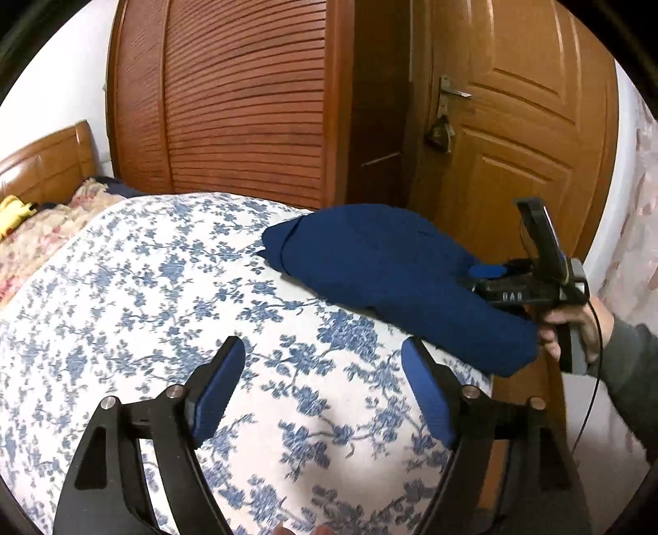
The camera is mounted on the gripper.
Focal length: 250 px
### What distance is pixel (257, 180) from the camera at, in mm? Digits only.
635

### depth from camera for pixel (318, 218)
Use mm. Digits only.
341

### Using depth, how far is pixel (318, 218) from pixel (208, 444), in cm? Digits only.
30.0

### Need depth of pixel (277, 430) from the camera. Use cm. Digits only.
19.3

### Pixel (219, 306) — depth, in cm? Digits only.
31.9

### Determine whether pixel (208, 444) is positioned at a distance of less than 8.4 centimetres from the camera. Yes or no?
no

